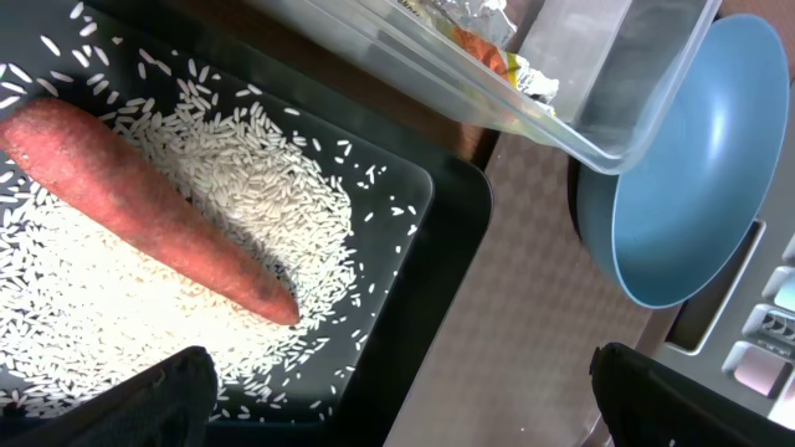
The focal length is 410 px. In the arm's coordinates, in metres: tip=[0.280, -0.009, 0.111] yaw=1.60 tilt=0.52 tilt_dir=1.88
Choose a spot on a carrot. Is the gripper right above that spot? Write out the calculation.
Carrot: at (83, 163)
Where the gripper would land: (279, 227)
Error right in the image ≈ -0.065 m
Error up in the image ≈ 0.039 m
Image right, in the arm's axes = (cos(yaw), sin(yaw)) = (cos(1.60), sin(1.60)) = (-0.029, 1.000)
Image up, in the arm's axes = (-sin(yaw), cos(yaw)) = (-1.000, -0.029)
Move = error right · image right + error up · image up = -0.065 · (-0.029, 1.000) + 0.039 · (-1.000, -0.029) = (-0.037, -0.066) m
Target = tip + move = (0.280, -0.009) + (-0.037, -0.066) = (0.243, -0.075) m
Length of the move = √((-0.037)² + (-0.066)²) = 0.076 m
Lined up (within 0.02 m)? 0.076 ≥ 0.02, so no
